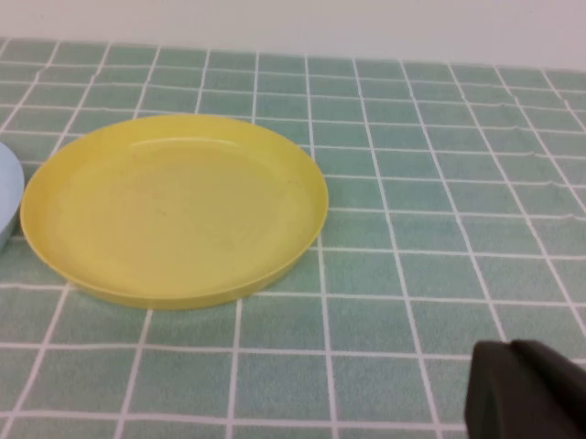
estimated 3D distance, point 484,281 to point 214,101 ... 0.280 meters
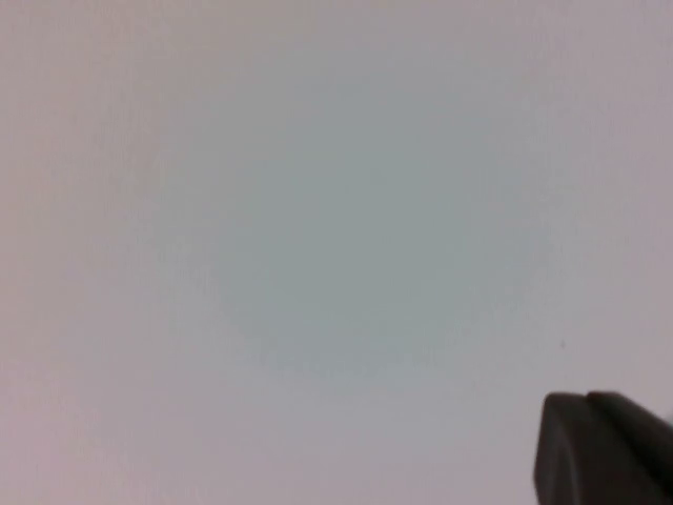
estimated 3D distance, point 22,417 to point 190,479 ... 0.157 meters
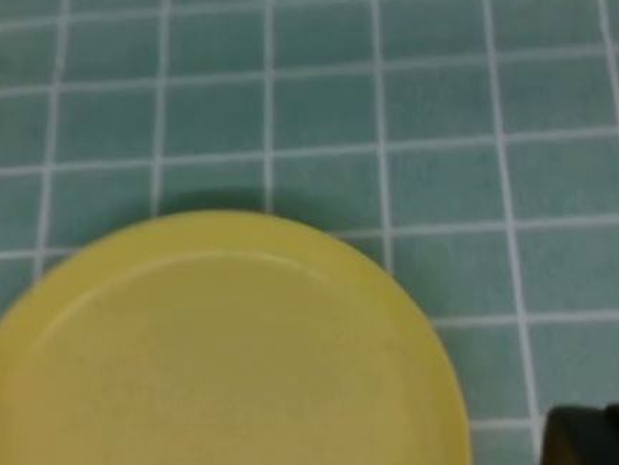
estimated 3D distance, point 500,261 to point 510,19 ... 0.119 meters
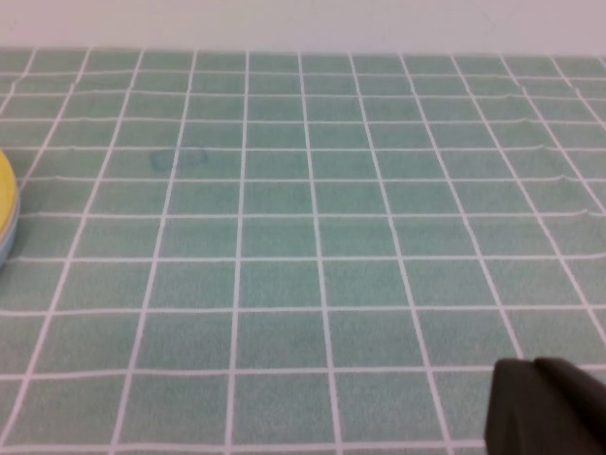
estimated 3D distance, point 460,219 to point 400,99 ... 0.159 meters
